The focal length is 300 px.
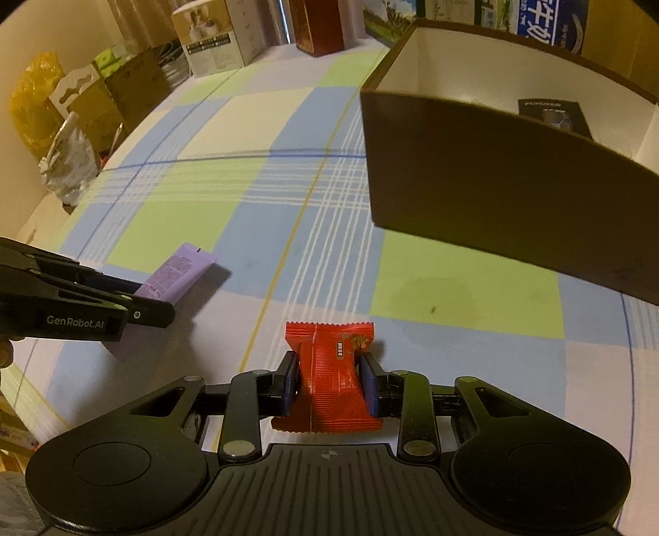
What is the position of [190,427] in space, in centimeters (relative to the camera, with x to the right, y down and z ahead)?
(-3.6, 3.7, 6.8)

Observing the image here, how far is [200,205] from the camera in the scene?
0.303 metres

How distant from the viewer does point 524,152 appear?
0.445 feet

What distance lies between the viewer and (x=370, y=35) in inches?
20.75

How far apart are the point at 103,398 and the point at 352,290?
0.770 ft

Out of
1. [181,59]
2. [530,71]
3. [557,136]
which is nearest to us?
[557,136]

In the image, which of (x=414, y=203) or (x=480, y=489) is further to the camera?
(x=414, y=203)

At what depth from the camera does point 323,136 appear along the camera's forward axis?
1.081 feet

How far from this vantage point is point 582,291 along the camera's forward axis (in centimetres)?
18.8

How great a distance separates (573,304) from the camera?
0.184 m

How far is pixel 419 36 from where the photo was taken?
0.269 m

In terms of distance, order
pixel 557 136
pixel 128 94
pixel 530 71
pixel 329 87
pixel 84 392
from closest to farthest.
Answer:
pixel 557 136 < pixel 84 392 < pixel 530 71 < pixel 329 87 < pixel 128 94

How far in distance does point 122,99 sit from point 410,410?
1.353m

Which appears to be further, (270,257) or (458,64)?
(458,64)

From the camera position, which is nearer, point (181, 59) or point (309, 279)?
point (309, 279)

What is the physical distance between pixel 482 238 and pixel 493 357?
0.089 m

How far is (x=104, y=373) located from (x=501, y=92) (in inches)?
21.03

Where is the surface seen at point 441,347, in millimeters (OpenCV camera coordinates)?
(74, 41, 190)

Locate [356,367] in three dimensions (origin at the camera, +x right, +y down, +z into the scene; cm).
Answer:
(1.2, 3.6, 13.2)

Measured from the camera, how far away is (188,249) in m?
0.233

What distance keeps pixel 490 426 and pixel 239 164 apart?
350mm

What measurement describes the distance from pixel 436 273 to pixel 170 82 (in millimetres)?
1585

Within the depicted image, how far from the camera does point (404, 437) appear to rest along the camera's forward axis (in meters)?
0.062
